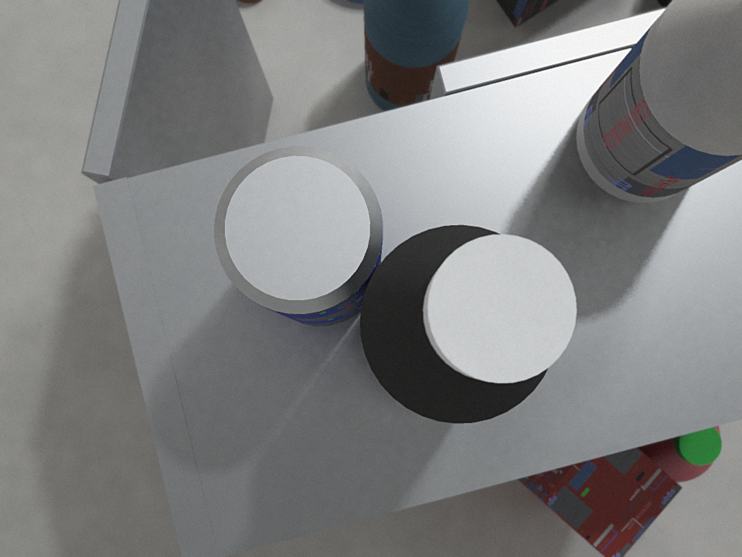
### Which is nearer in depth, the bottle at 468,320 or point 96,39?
bottle at 468,320

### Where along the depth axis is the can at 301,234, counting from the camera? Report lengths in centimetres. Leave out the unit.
28.6

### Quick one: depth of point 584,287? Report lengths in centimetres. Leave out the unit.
41.9

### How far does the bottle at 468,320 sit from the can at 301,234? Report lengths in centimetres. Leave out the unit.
11.0

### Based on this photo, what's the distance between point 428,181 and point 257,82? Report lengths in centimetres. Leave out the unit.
36.7

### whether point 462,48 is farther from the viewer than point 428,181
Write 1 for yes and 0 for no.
1

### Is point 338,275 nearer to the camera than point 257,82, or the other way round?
point 338,275

